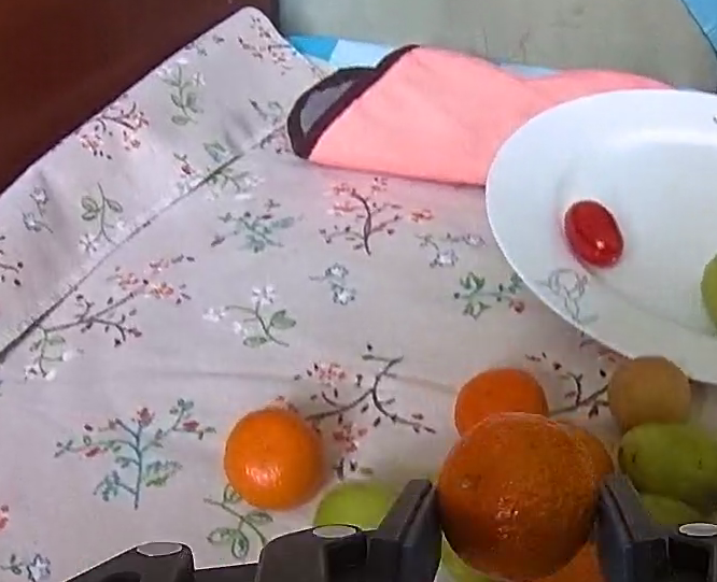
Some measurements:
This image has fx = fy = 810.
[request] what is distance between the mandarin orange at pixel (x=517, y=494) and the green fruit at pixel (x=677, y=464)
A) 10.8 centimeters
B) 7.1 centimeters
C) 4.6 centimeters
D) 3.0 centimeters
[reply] A
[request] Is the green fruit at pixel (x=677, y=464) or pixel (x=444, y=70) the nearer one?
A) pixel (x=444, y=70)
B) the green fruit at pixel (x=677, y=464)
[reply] B
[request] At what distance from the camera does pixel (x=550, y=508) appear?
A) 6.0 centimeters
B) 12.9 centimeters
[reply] B
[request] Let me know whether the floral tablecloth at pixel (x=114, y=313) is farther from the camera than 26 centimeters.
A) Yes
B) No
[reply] A
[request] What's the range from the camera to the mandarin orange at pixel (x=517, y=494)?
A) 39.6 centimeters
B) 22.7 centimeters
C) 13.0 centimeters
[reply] C
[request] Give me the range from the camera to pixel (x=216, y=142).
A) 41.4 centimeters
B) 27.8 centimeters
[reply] A
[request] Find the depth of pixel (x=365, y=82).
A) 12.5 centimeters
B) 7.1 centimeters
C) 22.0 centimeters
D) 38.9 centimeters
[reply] D
